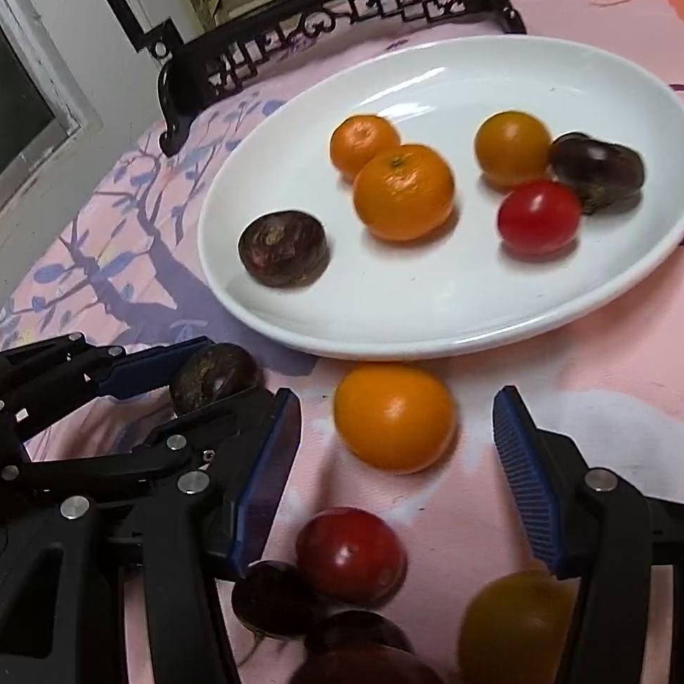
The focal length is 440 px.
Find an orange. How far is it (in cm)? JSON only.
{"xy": [394, 418], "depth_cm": 12.2}
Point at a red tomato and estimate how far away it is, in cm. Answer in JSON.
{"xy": [350, 556], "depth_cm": 10.1}
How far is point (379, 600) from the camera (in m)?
0.112
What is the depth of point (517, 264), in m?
0.171
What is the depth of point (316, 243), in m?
0.190
